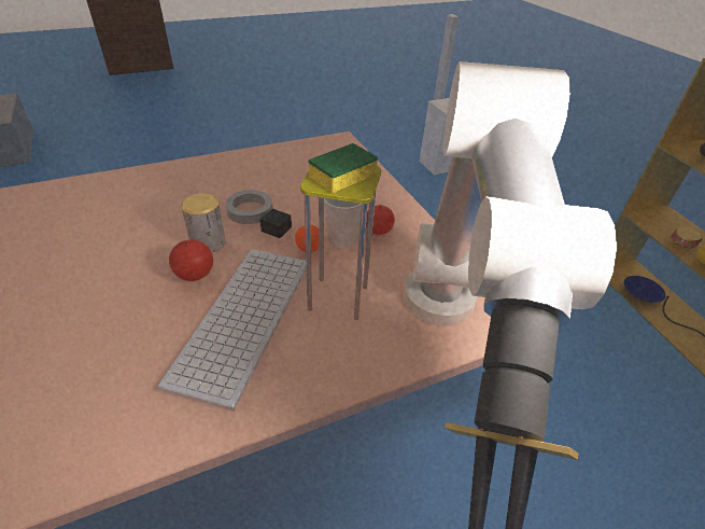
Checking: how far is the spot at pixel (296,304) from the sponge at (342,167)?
Measured point to point, the spot at pixel (296,304) and the sponge at (342,167) are 31.1 cm apart.

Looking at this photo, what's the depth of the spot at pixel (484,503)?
The estimated depth of the spot at pixel (484,503) from the camera is 39.8 cm.

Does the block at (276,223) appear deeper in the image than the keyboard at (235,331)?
yes

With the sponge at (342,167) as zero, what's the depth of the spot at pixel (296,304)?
Subtracting the depth of the sponge at (342,167) from that of the spot at pixel (296,304) gives 19.9 cm.

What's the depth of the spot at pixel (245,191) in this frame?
The depth of the spot at pixel (245,191) is 112.1 cm.

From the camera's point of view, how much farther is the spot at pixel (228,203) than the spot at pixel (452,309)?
Subtracting the depth of the spot at pixel (452,309) from that of the spot at pixel (228,203) gives 24.4 cm.

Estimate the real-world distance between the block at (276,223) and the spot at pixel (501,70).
In the real scene, the block at (276,223) and the spot at pixel (501,70) are separated by 61.9 cm, point to point.

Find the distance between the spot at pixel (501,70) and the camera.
The estimated depth of the spot at pixel (501,70) from the camera is 49.9 cm.

